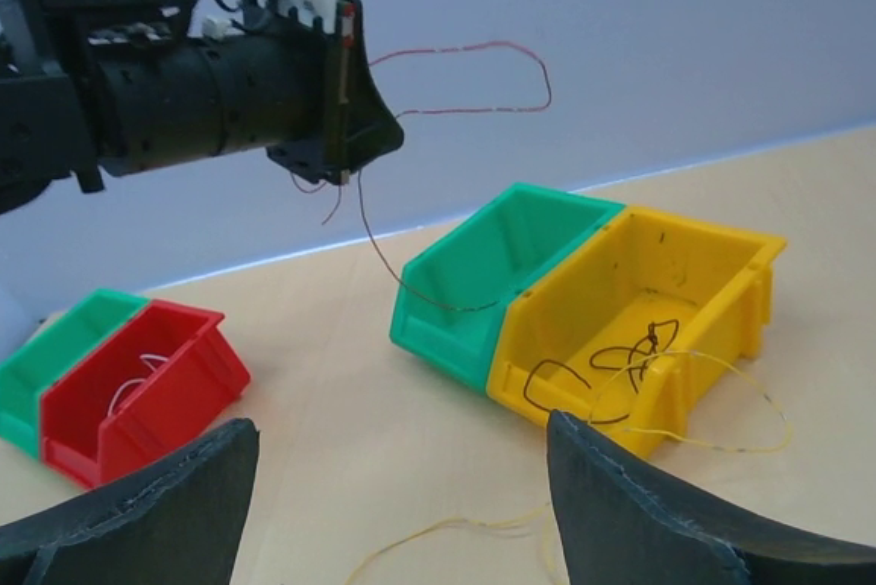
Is more or less of the yellow bin at pixel 662,281 found on the photo's left half than on its right half? -> less
With pixel columns counted from the left edge, is the centre column minus the yellow bin at pixel 662,281's column positive or negative? -> negative
